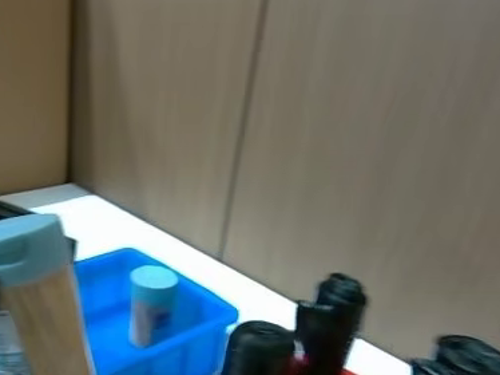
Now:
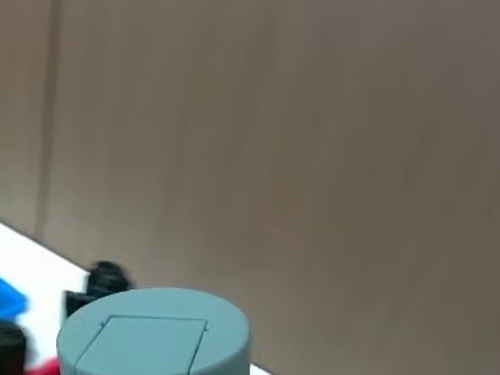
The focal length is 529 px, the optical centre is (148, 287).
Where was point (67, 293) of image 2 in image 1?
[298, 303]
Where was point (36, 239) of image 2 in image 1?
[219, 258]
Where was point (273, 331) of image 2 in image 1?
hidden
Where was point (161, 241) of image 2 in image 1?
[357, 260]
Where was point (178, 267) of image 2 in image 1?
[375, 286]
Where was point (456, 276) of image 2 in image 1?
out of view
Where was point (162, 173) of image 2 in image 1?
[364, 192]
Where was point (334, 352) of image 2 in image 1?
out of view
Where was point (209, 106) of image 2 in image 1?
[424, 124]
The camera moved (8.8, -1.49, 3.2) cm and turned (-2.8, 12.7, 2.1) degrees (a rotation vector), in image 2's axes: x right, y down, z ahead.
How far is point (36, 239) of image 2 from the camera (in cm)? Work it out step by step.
Same point in image 1: (219, 258)
Lens distortion: small
Corrected for the turn = (219, 258) rotated by (2.8, -12.7, -2.1) degrees = (100, 232)
Parallax in x = 100 - 36 = 64 px
Pixels from centre = 100 - 148 = -48 px
Depth = (focal length · move right - pixels from centre · move ahead) / parallax = (529 · 8.8 - (-48) · 3.2) / 64 = (4655.2 - (-153.6)) / 64 = 4808.8 / 64 = 75.1 cm
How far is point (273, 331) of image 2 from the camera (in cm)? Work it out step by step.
Same point in image 1: hidden, so can't triangulate
Depth ≈ 57.5 cm
